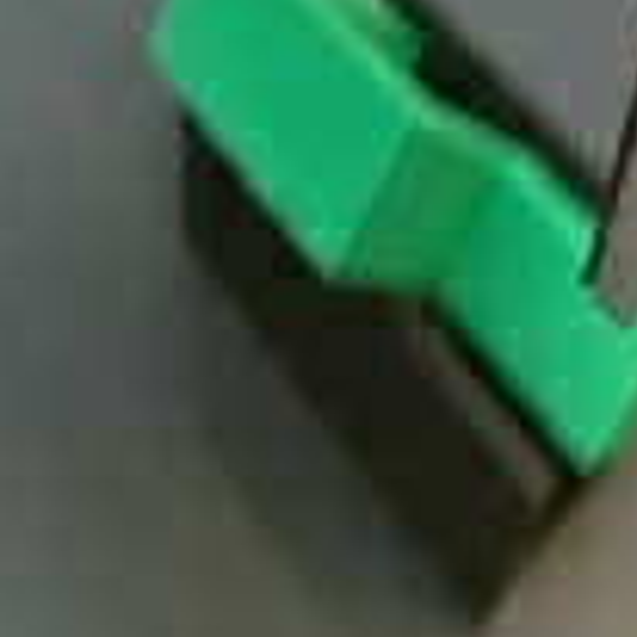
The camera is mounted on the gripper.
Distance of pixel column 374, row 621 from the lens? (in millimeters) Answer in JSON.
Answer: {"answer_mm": 238}
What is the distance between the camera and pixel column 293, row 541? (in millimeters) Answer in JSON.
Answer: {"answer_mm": 245}
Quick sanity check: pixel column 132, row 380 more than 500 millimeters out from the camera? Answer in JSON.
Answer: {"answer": false}
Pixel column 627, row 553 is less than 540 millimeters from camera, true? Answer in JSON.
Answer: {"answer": true}
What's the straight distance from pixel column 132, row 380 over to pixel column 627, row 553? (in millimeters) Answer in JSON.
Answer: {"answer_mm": 135}
